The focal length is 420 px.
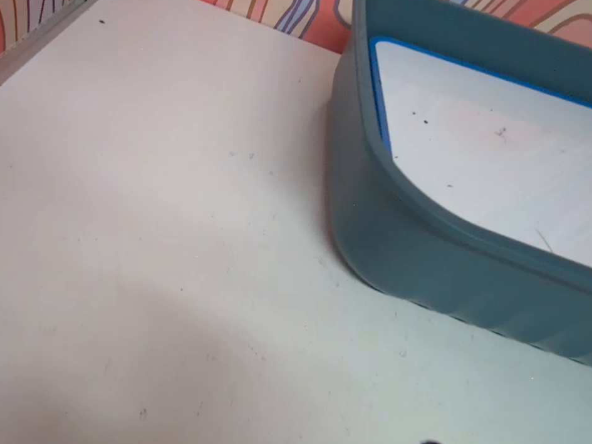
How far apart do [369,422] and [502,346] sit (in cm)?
10.0

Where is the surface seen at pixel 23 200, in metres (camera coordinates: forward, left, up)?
(0.193, 0.142, 0.011)

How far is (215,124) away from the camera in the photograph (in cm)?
29.2

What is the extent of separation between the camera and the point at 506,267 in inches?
8.25

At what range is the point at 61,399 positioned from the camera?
0.483ft

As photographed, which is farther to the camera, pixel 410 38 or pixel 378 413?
pixel 410 38

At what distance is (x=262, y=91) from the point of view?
34.0 centimetres

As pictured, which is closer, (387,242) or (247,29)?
(387,242)

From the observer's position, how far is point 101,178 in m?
0.222

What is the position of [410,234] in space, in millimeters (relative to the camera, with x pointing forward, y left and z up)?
(208, -47, -6)

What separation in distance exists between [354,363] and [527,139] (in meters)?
0.216

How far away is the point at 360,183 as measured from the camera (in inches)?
8.56

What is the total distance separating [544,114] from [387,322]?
0.232 meters

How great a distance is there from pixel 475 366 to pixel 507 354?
0.025 metres

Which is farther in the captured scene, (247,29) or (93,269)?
(247,29)

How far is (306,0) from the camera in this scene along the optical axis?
0.436 meters

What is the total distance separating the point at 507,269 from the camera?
0.690 ft

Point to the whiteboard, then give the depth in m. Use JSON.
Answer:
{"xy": [552, 182], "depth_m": 0.320}
